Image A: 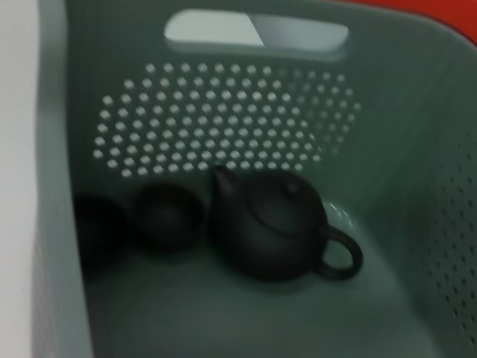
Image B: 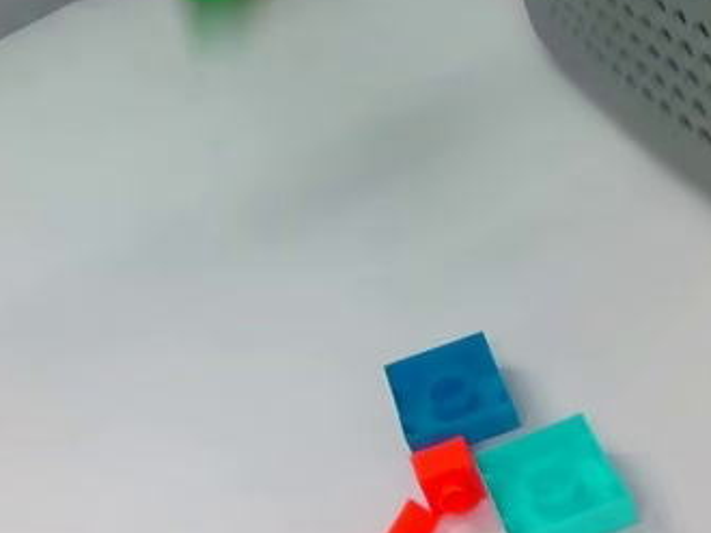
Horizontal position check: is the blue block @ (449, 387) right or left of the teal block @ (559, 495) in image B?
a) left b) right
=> a
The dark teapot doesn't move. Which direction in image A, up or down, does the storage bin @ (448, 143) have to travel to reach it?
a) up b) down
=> b
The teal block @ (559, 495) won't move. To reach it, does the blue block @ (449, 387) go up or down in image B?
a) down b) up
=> a
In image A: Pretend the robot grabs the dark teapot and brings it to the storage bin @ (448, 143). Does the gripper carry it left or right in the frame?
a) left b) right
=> b
